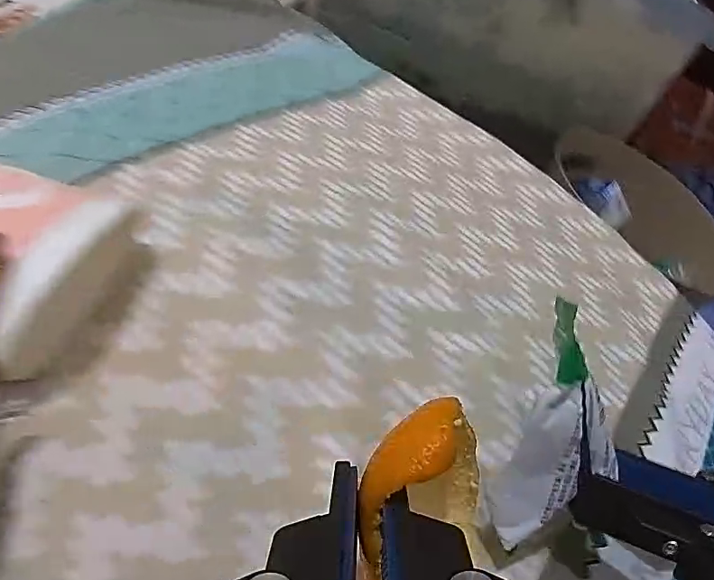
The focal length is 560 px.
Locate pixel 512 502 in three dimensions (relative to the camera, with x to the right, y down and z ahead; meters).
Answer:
(0.050, 0.067, 0.163)

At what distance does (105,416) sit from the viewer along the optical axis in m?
0.180

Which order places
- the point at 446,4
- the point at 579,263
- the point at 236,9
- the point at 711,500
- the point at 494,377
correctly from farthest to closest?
the point at 446,4, the point at 236,9, the point at 579,263, the point at 494,377, the point at 711,500

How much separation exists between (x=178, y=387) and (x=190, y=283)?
53mm

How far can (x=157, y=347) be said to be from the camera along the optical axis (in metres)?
0.206

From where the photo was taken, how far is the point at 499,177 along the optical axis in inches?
15.00

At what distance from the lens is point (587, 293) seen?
0.320 m

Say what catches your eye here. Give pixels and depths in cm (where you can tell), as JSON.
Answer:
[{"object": "wrapper", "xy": [561, 453], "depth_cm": 15.8}, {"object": "orange fruit peel", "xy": [427, 453]}, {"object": "zigzag bedspread", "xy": [290, 246], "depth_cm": 26.8}, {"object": "pink paper cup", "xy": [48, 256], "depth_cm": 17.0}]

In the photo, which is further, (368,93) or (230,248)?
(368,93)

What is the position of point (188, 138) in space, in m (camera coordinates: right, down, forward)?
(-0.100, -0.091, 0.312)

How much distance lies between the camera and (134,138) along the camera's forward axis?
0.299 m

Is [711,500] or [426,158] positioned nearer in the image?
[711,500]

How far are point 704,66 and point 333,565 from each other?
142.5cm

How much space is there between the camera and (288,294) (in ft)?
0.805

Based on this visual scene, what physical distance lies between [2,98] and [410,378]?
0.317 meters

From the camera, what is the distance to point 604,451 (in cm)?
16.7

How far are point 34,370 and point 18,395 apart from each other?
0.011 meters

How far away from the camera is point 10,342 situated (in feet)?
0.517
